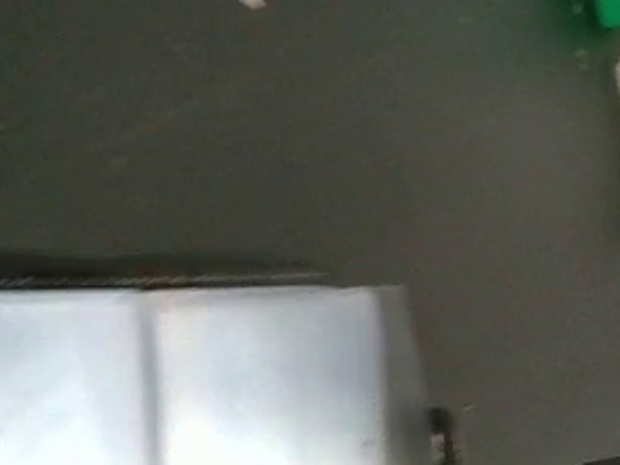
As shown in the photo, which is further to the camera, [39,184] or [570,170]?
[570,170]

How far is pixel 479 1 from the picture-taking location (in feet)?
1.082

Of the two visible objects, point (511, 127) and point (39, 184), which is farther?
point (511, 127)

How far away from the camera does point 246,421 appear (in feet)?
0.639

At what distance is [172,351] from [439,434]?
132 mm

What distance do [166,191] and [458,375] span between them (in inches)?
5.73

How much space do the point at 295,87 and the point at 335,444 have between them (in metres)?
0.097

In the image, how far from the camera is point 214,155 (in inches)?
8.06

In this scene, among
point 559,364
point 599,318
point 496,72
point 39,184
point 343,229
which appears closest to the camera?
point 39,184

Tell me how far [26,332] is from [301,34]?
0.427 feet

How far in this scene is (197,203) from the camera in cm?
19.8

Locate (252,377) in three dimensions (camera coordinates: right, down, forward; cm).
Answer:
(-1.4, 3.5, 19.9)

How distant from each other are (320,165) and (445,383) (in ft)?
0.311

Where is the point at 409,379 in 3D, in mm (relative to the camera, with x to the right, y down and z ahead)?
(32, 47, 267)

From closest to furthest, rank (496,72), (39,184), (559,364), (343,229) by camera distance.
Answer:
1. (39,184)
2. (343,229)
3. (496,72)
4. (559,364)

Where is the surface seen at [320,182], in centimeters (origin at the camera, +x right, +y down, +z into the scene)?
(0.3, -1.4, 23.8)

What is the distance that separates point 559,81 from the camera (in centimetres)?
38.9

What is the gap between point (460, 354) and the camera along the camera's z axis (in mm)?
295

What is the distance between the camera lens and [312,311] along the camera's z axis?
218 millimetres

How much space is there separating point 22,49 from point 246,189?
0.068 m

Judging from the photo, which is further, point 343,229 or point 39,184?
point 343,229

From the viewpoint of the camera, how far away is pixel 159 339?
17.4 centimetres

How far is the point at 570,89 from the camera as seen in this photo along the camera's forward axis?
0.401m
